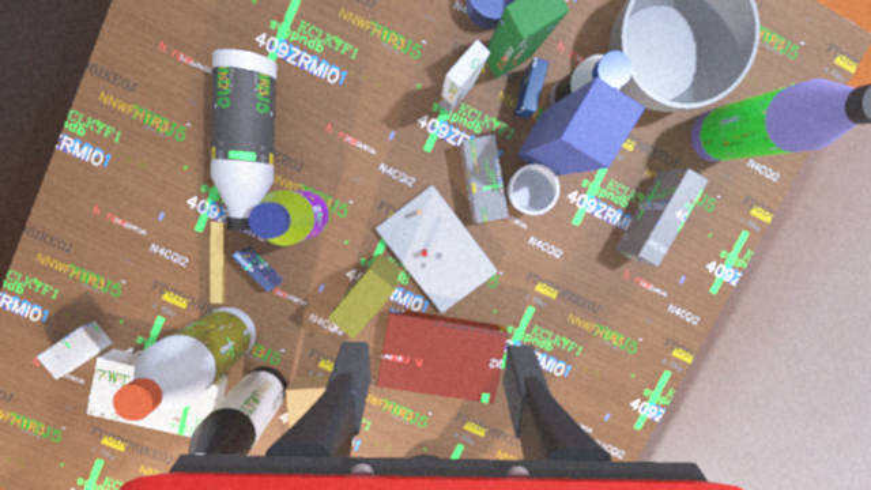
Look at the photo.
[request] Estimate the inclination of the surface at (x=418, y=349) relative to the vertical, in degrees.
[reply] Roughly 90 deg
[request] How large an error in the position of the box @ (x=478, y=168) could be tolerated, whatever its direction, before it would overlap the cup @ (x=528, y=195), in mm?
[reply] Roughly 5 mm
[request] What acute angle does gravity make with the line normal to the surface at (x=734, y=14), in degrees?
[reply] Roughly 83 deg
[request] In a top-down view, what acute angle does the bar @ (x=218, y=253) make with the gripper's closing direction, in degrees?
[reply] Roughly 87 deg
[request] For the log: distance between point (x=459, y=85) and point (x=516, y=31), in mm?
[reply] Roughly 65 mm
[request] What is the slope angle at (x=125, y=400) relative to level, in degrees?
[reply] Roughly 0 deg
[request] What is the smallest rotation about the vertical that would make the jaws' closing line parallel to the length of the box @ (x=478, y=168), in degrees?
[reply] Roughly 78 deg
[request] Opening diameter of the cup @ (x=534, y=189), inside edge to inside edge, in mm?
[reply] Roughly 47 mm
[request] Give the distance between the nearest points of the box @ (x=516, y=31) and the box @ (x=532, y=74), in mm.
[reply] Roughly 7 mm
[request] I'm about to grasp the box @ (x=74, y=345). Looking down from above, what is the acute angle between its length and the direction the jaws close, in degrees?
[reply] Roughly 35 deg
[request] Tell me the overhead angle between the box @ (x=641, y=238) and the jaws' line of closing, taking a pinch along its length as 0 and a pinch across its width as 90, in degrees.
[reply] Roughly 63 deg
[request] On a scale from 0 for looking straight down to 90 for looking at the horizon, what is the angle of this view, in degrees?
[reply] Roughly 7 deg
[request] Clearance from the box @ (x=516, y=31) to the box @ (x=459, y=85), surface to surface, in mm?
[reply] Roughly 27 mm
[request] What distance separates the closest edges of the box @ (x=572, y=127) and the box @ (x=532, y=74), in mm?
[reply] Roughly 12 mm
